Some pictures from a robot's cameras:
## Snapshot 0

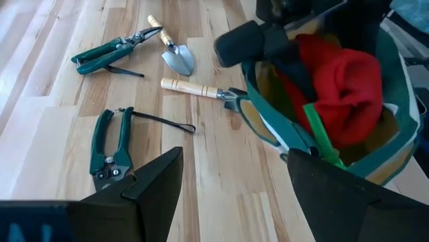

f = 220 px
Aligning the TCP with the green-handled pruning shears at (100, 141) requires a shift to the left.
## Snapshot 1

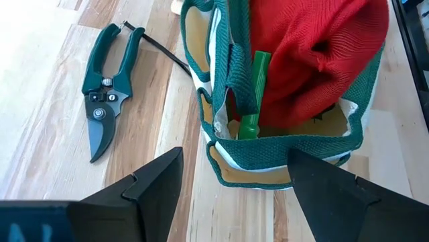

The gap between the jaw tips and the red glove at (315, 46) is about 0.080 metres.
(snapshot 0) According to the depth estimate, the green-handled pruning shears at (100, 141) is 0.295 metres from the camera.
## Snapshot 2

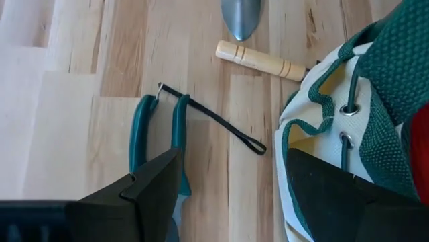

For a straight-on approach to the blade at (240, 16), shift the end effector 0.015 metres to the right and 0.084 metres up.
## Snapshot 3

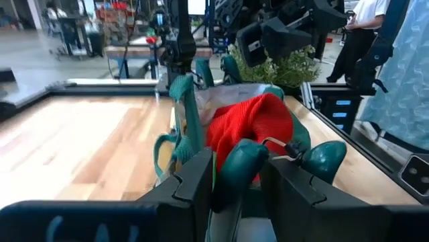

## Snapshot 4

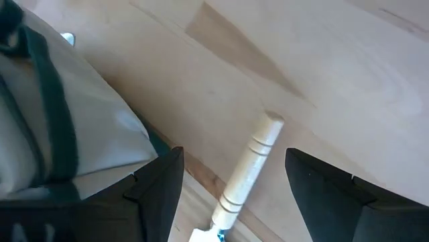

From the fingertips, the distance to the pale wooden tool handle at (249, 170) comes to 0.048 metres.
